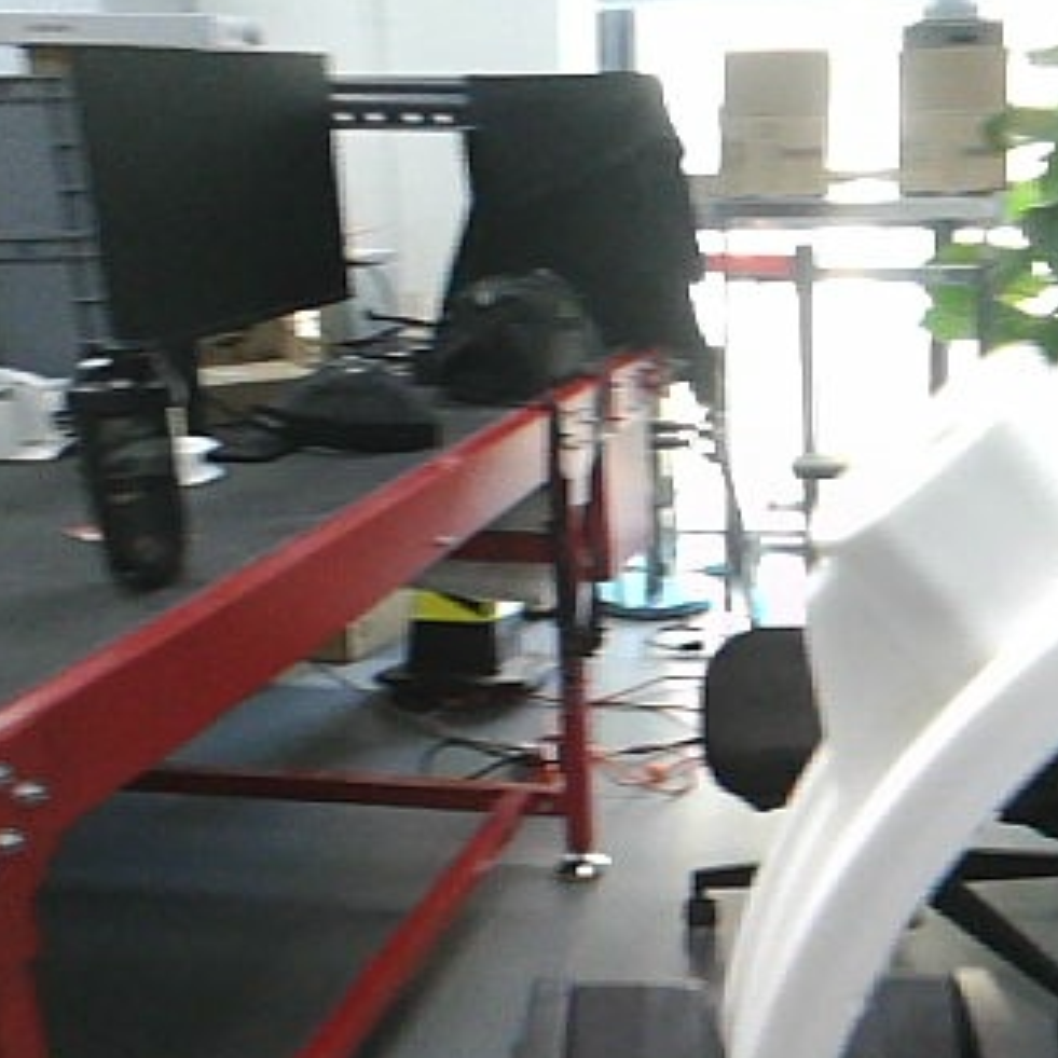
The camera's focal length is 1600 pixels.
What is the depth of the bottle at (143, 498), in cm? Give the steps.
Actual span ≈ 21.8 cm
Edge pixels: (103, 346), (167, 587)
Apparent span = √((167 − 103)² + (587 − 346)²) = 249 px
Distance from the camera = focal length × actual span / apparent span = 1600 × 21.8 / 249 = 140.1 cm
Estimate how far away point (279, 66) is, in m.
1.98
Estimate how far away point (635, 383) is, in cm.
257.6
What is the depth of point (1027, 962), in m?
2.05
